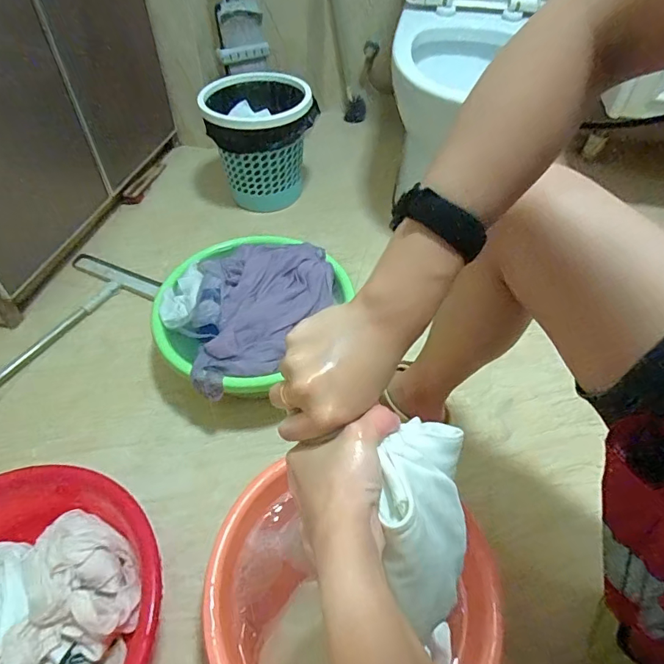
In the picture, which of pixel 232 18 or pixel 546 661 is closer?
pixel 546 661

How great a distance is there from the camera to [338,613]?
0.763 feet

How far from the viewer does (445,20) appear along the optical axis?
1.031 meters

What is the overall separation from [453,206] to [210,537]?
2.062 feet

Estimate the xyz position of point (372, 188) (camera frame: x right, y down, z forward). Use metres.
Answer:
(0.117, -0.425, 1.307)

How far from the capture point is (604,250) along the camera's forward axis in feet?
4.195

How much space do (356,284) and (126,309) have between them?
519 mm

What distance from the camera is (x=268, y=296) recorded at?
817 millimetres

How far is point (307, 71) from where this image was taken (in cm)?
137.6

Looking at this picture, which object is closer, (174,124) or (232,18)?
(232,18)

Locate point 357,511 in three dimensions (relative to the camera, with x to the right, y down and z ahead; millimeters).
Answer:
(14, 105, 273)

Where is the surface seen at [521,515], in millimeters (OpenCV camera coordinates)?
(297, 286, 737)

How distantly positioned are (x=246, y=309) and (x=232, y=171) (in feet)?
1.562

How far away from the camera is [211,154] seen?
134.5cm

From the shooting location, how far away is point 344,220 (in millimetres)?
1245

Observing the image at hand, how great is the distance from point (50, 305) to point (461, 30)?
1139 millimetres

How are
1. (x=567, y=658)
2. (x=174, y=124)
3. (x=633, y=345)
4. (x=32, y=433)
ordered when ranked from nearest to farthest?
(x=567, y=658) < (x=32, y=433) < (x=633, y=345) < (x=174, y=124)

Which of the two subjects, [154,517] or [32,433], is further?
[32,433]

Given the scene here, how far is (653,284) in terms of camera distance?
49.09 inches

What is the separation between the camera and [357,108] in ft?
4.827

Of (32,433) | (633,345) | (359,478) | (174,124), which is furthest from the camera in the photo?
(174,124)

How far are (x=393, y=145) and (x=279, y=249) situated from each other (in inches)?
26.75

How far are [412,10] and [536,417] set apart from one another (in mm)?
949
